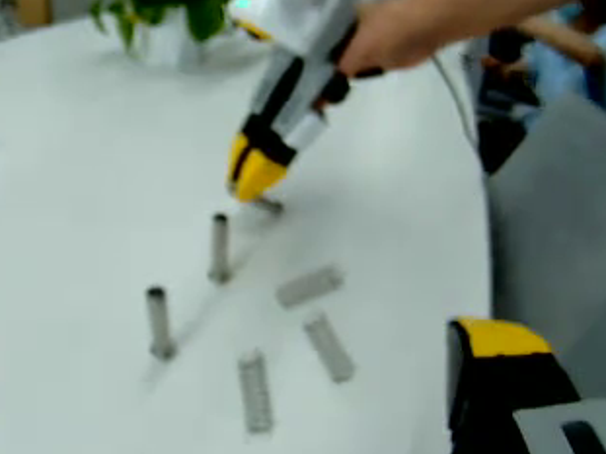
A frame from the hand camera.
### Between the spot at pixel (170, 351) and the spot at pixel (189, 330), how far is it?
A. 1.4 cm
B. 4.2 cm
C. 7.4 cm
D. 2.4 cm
D. 2.4 cm

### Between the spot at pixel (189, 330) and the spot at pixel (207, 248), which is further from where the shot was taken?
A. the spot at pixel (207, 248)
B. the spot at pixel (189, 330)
A. the spot at pixel (207, 248)

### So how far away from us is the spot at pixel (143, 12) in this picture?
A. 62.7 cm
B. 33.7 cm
A. 62.7 cm

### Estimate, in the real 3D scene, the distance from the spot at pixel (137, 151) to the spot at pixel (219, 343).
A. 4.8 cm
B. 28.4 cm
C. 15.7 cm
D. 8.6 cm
B. 28.4 cm

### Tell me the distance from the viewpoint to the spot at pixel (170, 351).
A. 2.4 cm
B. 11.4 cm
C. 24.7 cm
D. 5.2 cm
C. 24.7 cm

